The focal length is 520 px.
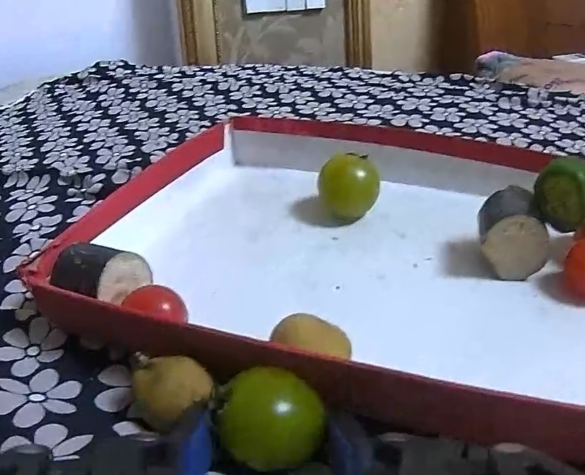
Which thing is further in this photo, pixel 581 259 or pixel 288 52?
pixel 288 52

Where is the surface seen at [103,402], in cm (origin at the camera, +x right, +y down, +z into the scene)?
(-7.0, 6.0, 17.8)

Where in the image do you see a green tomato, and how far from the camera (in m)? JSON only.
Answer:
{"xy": [349, 187], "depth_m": 0.277}

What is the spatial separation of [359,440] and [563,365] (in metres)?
0.127

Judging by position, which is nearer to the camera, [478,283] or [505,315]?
[505,315]

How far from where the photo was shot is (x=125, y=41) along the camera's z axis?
3.302 ft

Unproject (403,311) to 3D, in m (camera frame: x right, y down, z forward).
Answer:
(0.048, 0.031, 0.221)

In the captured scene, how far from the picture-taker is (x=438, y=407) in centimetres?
14.8

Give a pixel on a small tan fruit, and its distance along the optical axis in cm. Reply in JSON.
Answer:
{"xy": [171, 391], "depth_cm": 16.3}

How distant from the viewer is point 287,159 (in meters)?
0.345

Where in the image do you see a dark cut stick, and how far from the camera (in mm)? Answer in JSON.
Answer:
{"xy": [513, 235], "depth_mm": 223}

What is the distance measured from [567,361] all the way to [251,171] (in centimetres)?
23.3

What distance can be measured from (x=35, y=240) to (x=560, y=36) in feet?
4.566

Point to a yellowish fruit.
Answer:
[310, 337]

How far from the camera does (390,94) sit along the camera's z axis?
532mm

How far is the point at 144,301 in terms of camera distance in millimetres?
197

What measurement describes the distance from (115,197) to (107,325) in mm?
95

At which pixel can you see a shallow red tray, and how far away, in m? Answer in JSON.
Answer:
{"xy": [495, 404], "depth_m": 0.139}

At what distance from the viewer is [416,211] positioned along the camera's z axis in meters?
0.294

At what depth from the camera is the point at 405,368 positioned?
0.628 ft

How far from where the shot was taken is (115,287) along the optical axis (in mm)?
205
